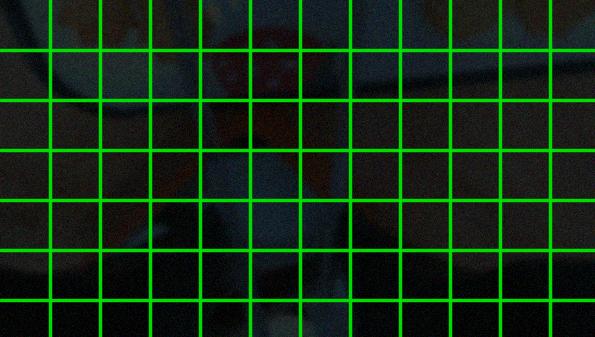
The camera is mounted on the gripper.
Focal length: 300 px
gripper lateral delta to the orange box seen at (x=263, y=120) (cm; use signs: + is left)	+1.0
